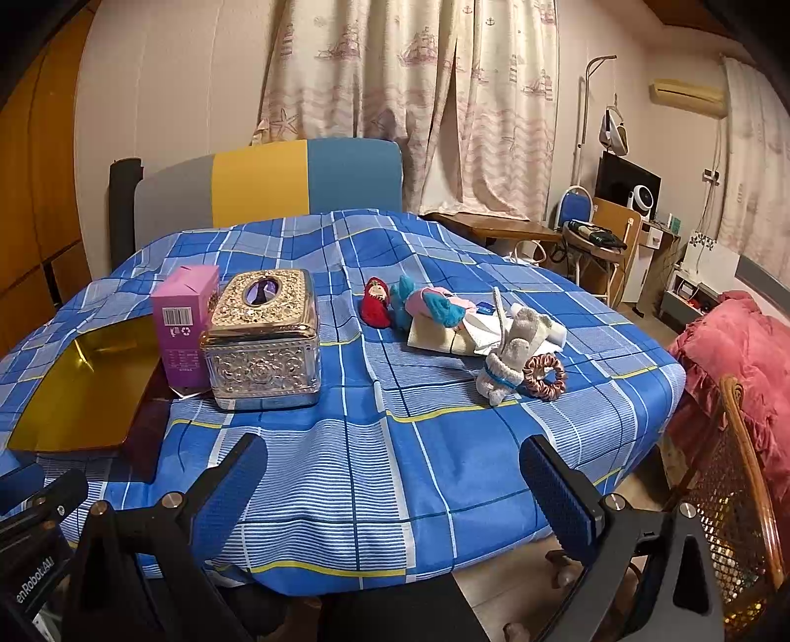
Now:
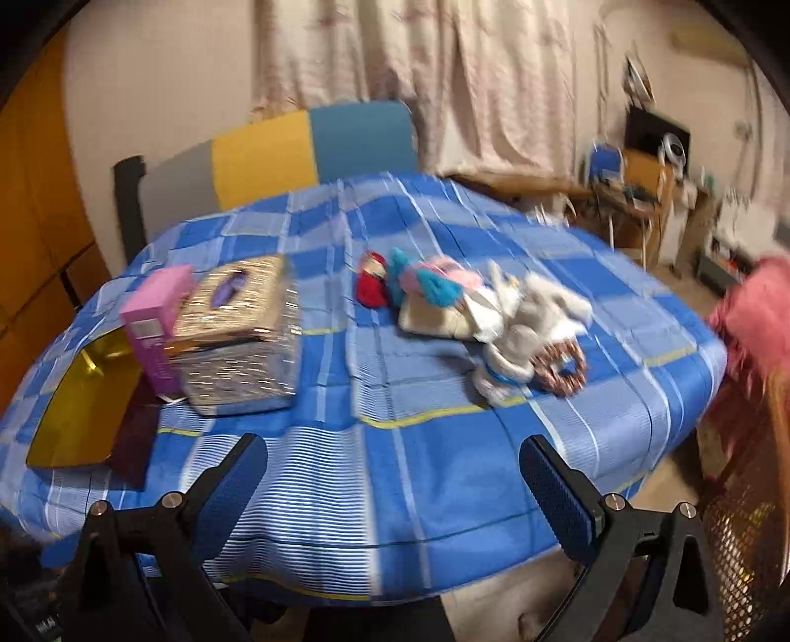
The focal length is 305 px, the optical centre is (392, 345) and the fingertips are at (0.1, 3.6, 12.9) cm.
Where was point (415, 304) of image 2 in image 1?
[419, 324]
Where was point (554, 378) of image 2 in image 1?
[539, 384]
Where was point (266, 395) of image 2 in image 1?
[294, 391]
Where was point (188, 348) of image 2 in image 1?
[225, 338]
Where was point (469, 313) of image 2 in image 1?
[466, 333]
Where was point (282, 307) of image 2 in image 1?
[314, 312]
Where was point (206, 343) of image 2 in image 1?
[245, 334]
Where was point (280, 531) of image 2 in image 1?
[320, 511]
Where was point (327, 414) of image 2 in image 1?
[349, 411]
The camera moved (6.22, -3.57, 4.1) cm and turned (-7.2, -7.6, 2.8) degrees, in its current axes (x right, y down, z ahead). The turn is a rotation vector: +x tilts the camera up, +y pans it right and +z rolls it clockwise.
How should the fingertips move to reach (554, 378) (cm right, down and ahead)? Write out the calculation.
Match in image 1: (539, 384)
Lens distortion: significant, but it mostly cancels in the depth
With the camera's turn undone = (539, 384) rotated by (7.2, 7.6, -2.8) degrees = (592, 338)
Parallax in y = 338 - 378 = -40 px
Pixels from centre = 338 - 345 = -7 px
Depth = (focal length * move down - pixels from centre * move ahead) / parallax = (305 * (-3.57) - (-7) * 4.1) / (-40) = (-1088.85 - (-28.7)) / (-40) = -1060.15 / (-40) = 26.5 cm
Right of the camera: about 15.8 cm
Down from the camera: about 3.2 cm
From the fingertips = (right, down, depth) - fingertips = (15.8, 3.2, 26.5) - (0.1, 3.6, 12.9) = (15.7, -0.4, 13.6) cm
Between the fingers? no
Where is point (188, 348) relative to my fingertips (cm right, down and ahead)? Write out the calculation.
Match in image 1: (225, 338)
Lens distortion: too large to triangulate
Depth: about 22.5 cm
Right of the camera: about -18.0 cm
Down from the camera: about 0.3 cm
From the fingertips = (right, down, depth) - fingertips = (-18.0, 0.3, 22.5) - (0.1, 3.6, 12.9) = (-18.1, -3.3, 9.6) cm
Between the fingers? no
